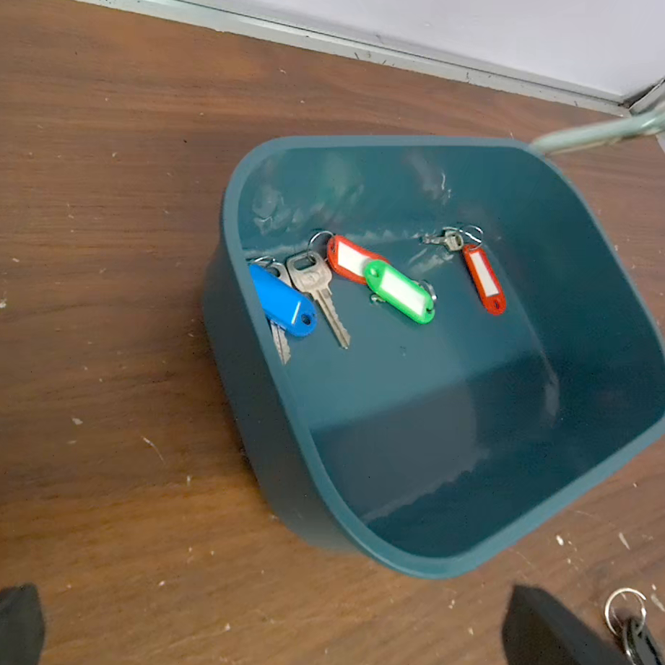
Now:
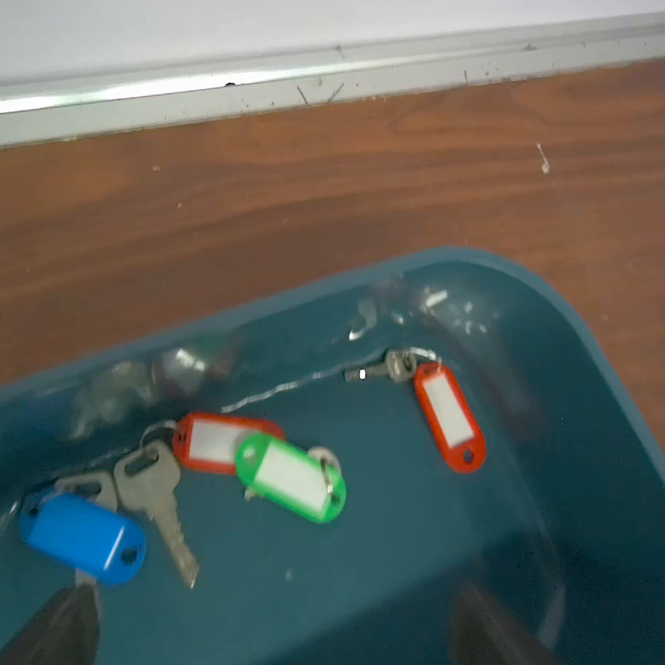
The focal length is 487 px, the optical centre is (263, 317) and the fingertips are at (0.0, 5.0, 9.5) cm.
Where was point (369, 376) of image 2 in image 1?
[436, 243]
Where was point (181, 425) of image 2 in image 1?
[330, 242]
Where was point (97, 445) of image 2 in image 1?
[276, 240]
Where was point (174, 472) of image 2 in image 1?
[327, 273]
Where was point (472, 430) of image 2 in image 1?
[497, 289]
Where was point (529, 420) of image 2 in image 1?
[537, 279]
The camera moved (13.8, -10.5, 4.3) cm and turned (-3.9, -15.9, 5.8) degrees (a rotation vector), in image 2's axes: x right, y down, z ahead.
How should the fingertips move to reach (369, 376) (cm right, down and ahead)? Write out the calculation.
Same point in image 1: (436, 243)
Lens distortion: small
Without the rotation = (436, 243) rotated by (3.9, 15.9, -5.8) degrees = (602, 166)
Shift in x = 602 - 369 = 233 px
Pixels from centre = 602 - 263 = 339 px
Depth = (focal length · move right - pixels from centre · move ahead) / shift = (487 · 13.8 - 339 · 4.3) / 233 = (6720.6 - 1457.7) / 233 = 5262.9 / 233 = 22.6 cm
Right of the camera ≈ 4.9 cm
Down from the camera ≈ 2.5 cm
Offset = (right, down, depth) - fingertips = (4.9, 2.5, 22.6) - (0.0, 5.0, 9.5) = (4.9, -2.5, 13.1) cm
Between the fingers? no
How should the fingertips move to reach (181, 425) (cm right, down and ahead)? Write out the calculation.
Same point in image 1: (330, 242)
Lens distortion: small
Without the rotation = (330, 242) rotated by (3.9, 15.9, -5.8) degrees = (468, 186)
Shift in x = 468 - 181 = 287 px
Pixels from centre = 468 - 263 = 205 px
Depth = (focal length · move right - pixels from centre · move ahead) / shift = (487 · 13.8 - 205 · 4.3) / 287 = (6720.6 - 881.5) / 287 = 5839.1 / 287 = 20.3 cm
Right of the camera ≈ -3.4 cm
Down from the camera ≈ 4.2 cm
Offset = (right, down, depth) - fingertips = (-3.4, 4.2, 20.3) - (0.0, 5.0, 9.5) = (-3.4, -0.8, 10.8) cm
Between the fingers? no
